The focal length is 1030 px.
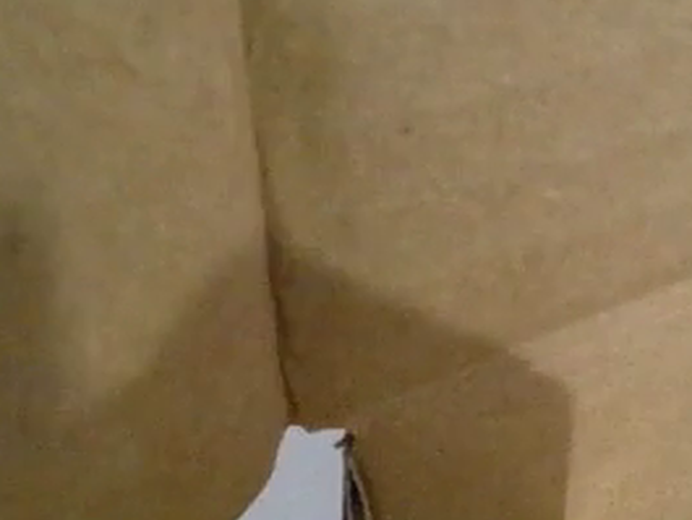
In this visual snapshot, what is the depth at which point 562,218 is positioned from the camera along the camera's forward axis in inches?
2.91

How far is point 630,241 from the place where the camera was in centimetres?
7.7

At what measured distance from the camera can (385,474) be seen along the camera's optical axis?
7.9 cm

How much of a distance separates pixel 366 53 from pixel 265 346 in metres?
0.021

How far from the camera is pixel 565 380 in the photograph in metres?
0.082

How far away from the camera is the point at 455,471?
0.082 metres

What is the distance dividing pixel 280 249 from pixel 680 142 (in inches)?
1.21

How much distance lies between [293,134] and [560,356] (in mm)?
31

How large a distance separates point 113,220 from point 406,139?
2.0 centimetres

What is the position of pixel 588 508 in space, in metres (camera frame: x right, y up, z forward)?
(0.022, -0.023, 0.093)

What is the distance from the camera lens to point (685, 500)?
0.329 ft

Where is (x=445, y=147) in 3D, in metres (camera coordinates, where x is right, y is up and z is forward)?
(0.007, 0.007, 0.067)

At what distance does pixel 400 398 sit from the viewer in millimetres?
76

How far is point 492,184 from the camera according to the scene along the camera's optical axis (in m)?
0.070

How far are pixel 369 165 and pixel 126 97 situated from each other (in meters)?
0.018

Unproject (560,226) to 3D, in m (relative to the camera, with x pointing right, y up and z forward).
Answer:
(0.016, 0.002, 0.074)

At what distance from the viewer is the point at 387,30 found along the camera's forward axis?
0.203 ft
